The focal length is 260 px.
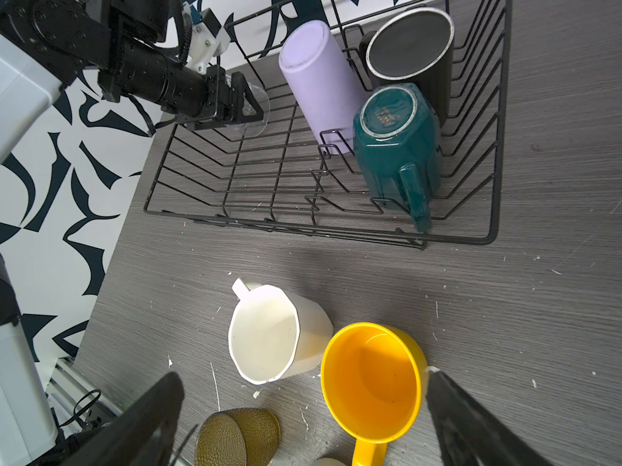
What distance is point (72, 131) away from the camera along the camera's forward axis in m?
0.594

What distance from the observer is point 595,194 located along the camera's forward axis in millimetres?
254

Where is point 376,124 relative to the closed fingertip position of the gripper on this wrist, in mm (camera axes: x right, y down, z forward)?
(55, -137, 127)

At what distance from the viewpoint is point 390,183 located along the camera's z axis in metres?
0.251

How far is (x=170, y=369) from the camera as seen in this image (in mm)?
437

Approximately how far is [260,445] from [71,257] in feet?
2.033

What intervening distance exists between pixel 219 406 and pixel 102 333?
36.5 centimetres

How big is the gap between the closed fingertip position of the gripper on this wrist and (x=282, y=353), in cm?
22.5

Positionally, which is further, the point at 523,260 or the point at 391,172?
the point at 523,260

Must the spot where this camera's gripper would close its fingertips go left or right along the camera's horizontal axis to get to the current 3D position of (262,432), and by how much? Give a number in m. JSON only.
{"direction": "left", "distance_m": 0.054}

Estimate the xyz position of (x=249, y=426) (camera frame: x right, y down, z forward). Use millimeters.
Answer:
(-66, 195, 280)

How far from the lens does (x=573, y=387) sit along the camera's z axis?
22.2cm

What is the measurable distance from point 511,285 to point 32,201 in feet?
2.766

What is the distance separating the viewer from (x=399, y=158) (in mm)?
223

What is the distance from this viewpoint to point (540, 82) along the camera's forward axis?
307mm

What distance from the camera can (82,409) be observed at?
0.484 meters

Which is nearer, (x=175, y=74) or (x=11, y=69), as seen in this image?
(x=11, y=69)

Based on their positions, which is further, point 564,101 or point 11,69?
point 564,101

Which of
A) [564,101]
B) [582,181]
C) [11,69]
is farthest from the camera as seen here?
[564,101]

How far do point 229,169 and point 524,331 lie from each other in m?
0.499

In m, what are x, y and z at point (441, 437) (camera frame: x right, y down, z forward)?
(0.044, 0.064, 0.088)

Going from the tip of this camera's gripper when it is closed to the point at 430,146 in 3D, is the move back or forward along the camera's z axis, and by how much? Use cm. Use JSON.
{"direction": "forward", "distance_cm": 13.4}

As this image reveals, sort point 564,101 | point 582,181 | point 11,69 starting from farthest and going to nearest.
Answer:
point 564,101 > point 582,181 > point 11,69

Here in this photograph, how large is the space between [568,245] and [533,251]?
27 mm

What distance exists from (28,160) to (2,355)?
17.69 inches

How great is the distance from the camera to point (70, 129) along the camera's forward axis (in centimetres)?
59.2

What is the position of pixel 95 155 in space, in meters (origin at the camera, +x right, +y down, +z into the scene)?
(-0.527, -0.177, 0.634)
